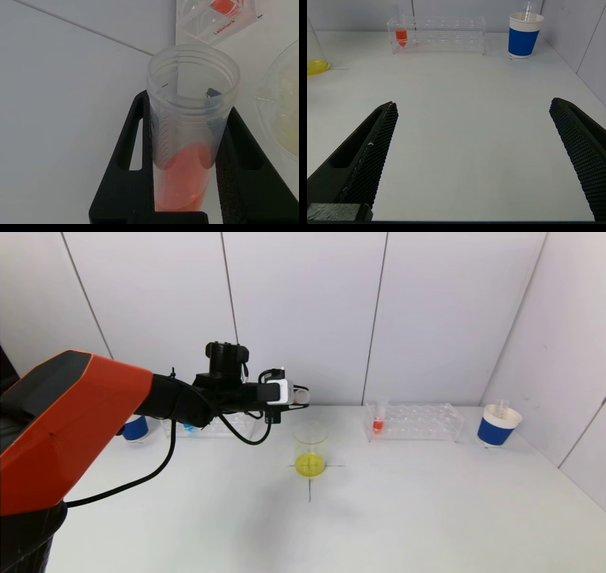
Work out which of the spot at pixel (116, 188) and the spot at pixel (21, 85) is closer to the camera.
spot at pixel (116, 188)

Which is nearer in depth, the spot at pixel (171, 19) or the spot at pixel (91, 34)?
spot at pixel (91, 34)

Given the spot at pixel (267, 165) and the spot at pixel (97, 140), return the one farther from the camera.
spot at pixel (97, 140)

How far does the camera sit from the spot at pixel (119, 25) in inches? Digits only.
16.1

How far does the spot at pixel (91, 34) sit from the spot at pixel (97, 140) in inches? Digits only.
6.6

